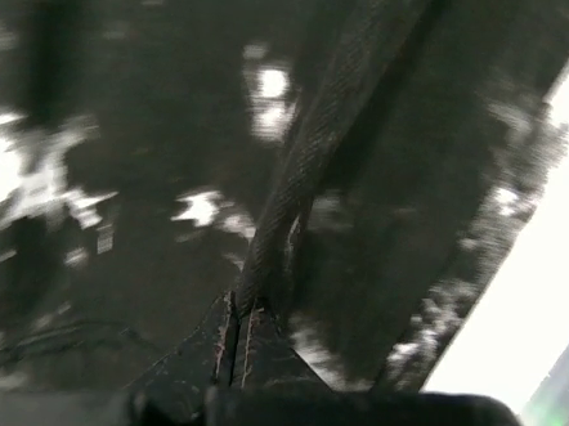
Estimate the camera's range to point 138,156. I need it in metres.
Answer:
approximately 0.176 m
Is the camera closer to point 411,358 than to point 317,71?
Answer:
no
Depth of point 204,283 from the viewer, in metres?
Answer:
approximately 0.186 m
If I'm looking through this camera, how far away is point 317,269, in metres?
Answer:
approximately 0.181 m
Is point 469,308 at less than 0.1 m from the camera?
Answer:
no
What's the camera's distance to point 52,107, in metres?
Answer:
approximately 0.165 m
